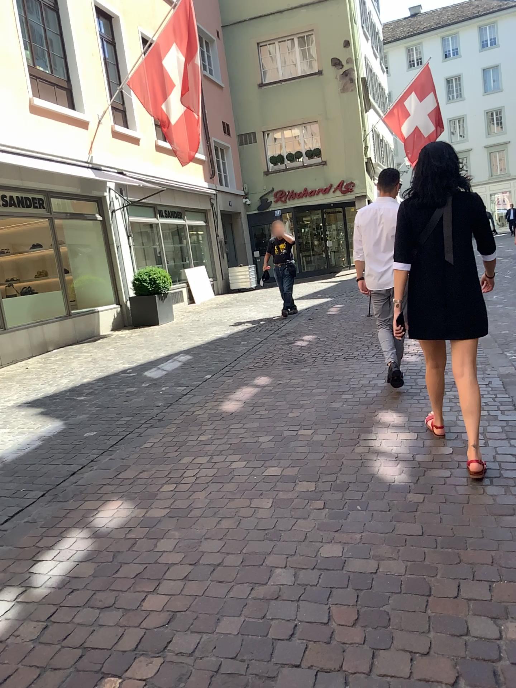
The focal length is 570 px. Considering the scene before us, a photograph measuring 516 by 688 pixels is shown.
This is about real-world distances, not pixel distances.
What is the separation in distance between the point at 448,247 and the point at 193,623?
2124mm

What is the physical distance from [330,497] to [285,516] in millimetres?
279

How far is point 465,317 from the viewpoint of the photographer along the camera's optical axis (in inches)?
116

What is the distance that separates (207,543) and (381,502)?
858 mm

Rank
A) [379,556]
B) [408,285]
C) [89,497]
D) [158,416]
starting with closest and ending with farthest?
[379,556]
[408,285]
[89,497]
[158,416]

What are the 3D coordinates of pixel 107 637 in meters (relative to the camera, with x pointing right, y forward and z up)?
(-0.53, 2.02, -1.04)

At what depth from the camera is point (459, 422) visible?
11.7ft

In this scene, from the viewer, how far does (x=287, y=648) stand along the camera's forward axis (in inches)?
72.6

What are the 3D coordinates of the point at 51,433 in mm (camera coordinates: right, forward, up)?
(-1708, 4711, -745)

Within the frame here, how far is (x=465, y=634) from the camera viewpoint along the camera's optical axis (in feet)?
5.99

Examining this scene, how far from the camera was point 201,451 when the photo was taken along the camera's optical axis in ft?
12.5

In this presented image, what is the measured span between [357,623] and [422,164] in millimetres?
2179

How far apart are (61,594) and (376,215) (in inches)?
135

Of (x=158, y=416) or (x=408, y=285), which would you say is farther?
(x=158, y=416)

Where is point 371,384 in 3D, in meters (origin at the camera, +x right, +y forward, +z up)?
(0.96, 4.93, -0.36)

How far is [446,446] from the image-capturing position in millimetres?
3412

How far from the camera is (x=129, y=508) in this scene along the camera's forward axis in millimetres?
3084

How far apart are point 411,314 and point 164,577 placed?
1.81 meters

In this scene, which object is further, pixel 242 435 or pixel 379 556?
pixel 242 435

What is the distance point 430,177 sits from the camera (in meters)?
2.90

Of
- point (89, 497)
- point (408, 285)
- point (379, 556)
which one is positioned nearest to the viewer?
point (379, 556)

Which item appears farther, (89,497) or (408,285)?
(89,497)

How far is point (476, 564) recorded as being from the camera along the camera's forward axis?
2.20 meters
